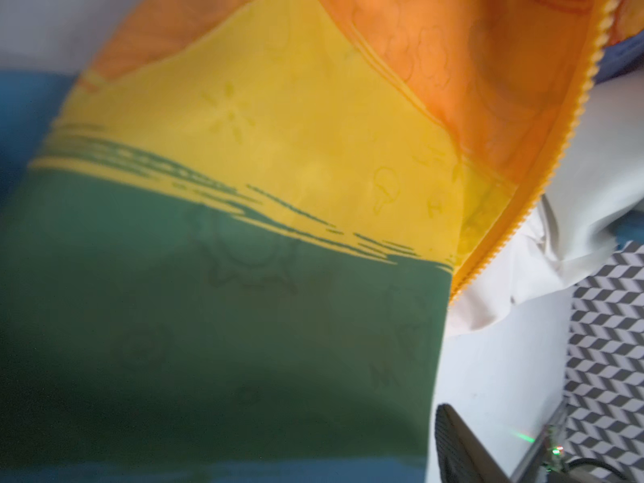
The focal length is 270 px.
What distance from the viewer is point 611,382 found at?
455mm

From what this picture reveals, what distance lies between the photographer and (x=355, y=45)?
9.4 centimetres

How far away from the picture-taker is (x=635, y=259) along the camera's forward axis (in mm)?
452

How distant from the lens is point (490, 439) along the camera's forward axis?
9.50 inches

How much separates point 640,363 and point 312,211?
735mm

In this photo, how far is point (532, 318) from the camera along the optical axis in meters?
0.321

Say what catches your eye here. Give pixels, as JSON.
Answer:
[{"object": "orange-yellow zipper strip", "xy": [528, 192]}]

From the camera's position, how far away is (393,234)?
0.338ft

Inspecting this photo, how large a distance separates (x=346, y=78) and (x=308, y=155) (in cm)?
3.0

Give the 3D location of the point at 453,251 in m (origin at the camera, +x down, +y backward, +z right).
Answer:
(0.004, -0.116, 0.060)

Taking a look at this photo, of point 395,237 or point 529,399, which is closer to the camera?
point 395,237

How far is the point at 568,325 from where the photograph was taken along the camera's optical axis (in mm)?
491

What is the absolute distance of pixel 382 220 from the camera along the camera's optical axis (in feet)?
0.331

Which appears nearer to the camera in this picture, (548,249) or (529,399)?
(548,249)

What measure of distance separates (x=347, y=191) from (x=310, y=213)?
1.6 cm

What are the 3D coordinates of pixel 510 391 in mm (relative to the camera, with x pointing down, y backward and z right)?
(158, -272, 213)

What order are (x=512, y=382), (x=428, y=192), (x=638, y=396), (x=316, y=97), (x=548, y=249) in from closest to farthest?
(x=316, y=97) < (x=428, y=192) < (x=548, y=249) < (x=512, y=382) < (x=638, y=396)

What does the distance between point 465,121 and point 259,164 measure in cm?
9.7
